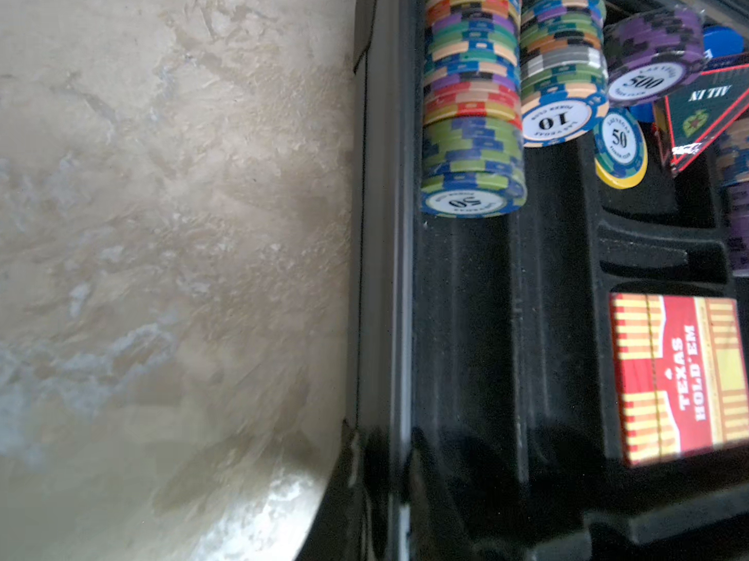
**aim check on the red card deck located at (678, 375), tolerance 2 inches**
Nope

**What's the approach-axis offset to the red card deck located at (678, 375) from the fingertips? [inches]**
1.8 inches

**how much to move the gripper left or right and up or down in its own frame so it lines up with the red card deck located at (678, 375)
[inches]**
Right 4.9 inches, down 1.0 inches

